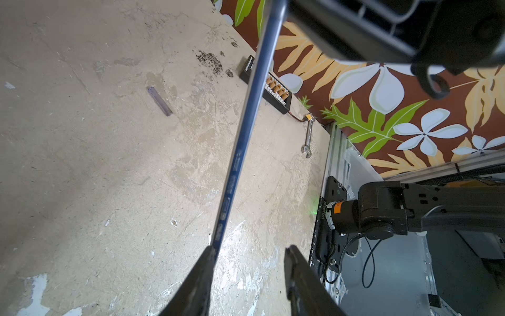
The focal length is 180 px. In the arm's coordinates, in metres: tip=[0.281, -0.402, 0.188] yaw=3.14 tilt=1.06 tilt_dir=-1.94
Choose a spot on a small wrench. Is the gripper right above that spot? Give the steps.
Small wrench: pixel (306, 148)
Spot straight below the gripper: (178, 255)
Error right in the picture ~ 0.272 m
Error up in the picture ~ 0.224 m
Picture right, in the arm's axes = (cos(yaw), sin(yaw)) = (cos(3.14), sin(3.14)) = (-1.000, 0.002)
Picture up, in the arm's axes = (-sin(yaw), cos(yaw)) = (-0.002, -1.000)
Move = error right * picture right + error up * picture up = 0.272 * (-1.000, 0.002) + 0.224 * (-0.002, -1.000) = (-0.272, -0.223) m
Target = tip + move = (0.281, -0.402) + (-0.272, -0.223) = (0.009, -0.625) m
Distance to move = sqrt((-0.272)**2 + (-0.223)**2) = 0.352 m
Lined up (within 0.02 m)? 0.352 >= 0.02, so no
